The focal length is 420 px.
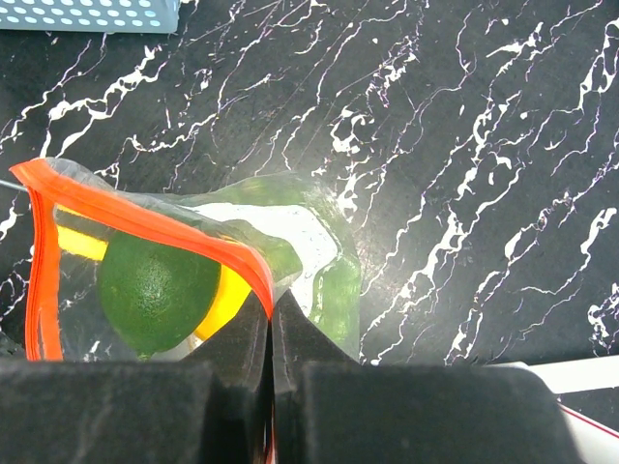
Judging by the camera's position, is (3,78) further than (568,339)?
No

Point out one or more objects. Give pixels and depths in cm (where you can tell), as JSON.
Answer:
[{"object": "yellow lemon", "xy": [230, 295]}, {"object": "zipper", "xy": [126, 216]}, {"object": "black marbled table", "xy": [464, 135], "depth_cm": 39.9}]

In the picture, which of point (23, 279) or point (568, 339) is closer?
point (23, 279)

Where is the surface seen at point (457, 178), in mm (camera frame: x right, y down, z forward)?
(135, -49, 397)

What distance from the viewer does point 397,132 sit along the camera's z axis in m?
0.39

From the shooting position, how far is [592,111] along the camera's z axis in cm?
41.5

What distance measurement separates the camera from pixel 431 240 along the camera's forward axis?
15.40 inches

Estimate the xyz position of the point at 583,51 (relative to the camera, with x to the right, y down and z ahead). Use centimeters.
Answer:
(25.8, -17.1, 41.7)

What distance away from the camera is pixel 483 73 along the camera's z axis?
0.40m

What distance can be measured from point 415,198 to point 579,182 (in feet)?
0.52

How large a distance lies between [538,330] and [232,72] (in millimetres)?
365

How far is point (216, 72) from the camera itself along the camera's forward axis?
1.225 ft

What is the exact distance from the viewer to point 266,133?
0.38 meters

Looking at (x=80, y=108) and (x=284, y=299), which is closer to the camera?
(x=284, y=299)

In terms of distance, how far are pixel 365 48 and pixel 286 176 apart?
139 mm

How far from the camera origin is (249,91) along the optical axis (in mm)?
376

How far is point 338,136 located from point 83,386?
369 mm

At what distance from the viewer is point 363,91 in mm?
389
